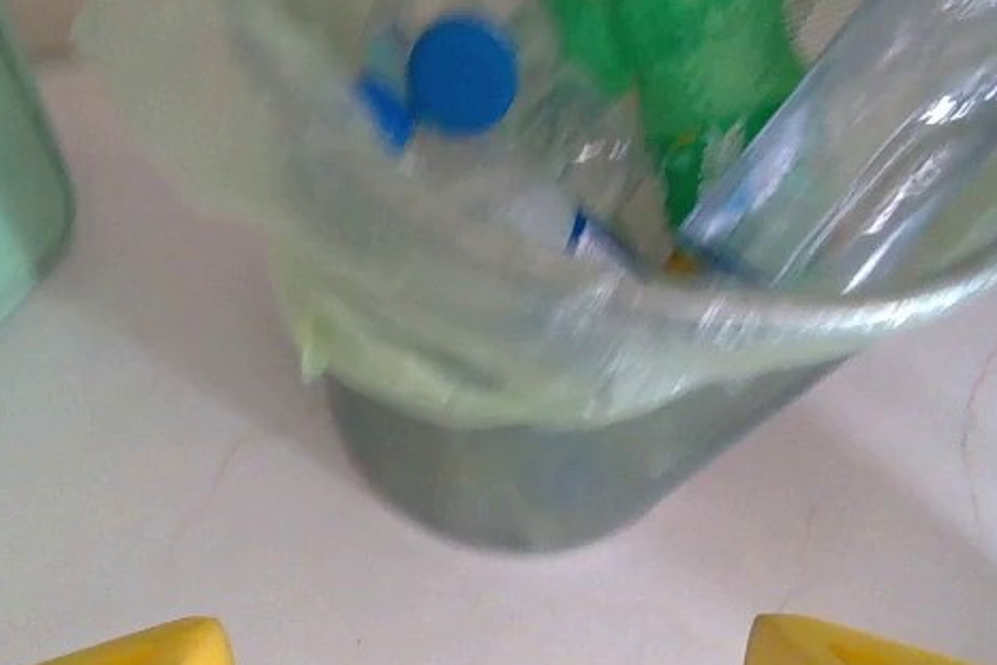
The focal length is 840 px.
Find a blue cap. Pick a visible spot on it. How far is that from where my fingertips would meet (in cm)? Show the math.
Where the fingertips would meet: at (487, 660), depth ≈ 9.4 cm
Blue cap: at (461, 69), depth ≈ 22.9 cm
Forward = object depth - fingertip depth = 22.9 - 9.4 = 13.5 cm
Right of the fingertips ≈ -0.5 cm
Down from the fingertips ≈ -11.1 cm
Distance = √(forward² + right² + down²) = √(13.5² + (-0.5)² + (-11.1)²) = 17.5 cm
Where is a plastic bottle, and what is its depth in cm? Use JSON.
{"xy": [908, 101], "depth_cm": 23.5}
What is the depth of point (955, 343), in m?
0.544
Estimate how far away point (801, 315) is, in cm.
18.8
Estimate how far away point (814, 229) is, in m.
0.245
